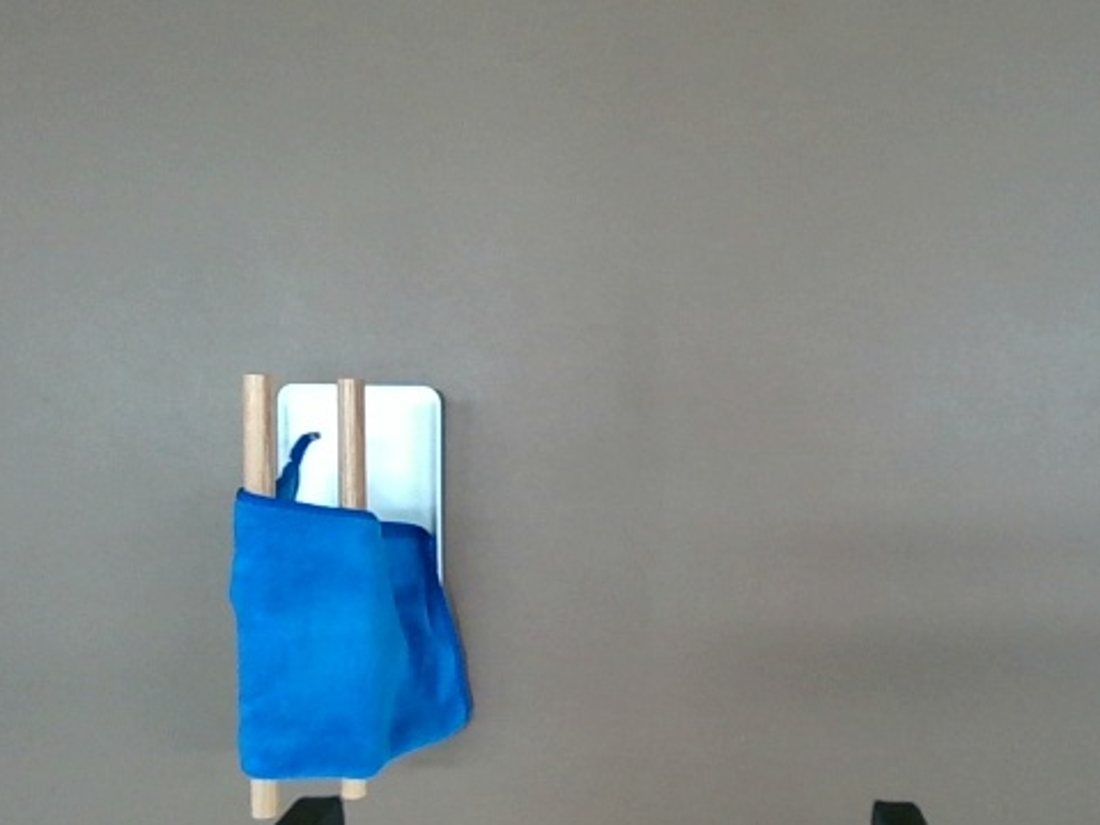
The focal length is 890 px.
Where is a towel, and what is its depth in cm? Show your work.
Position in the image: (352, 674)
Endpoints: (341, 509), (358, 778)
Size in pixels = sqrt((358 - 341)**2 + (778 - 509)**2) = 270 px
Real size ~ 15.4 cm
Depth = focal length * real size / size in pixels = 890 * 15.4 / 270 = 50.8 cm
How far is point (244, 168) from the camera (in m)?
0.581
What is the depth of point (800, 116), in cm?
59.7
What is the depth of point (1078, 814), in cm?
64.2
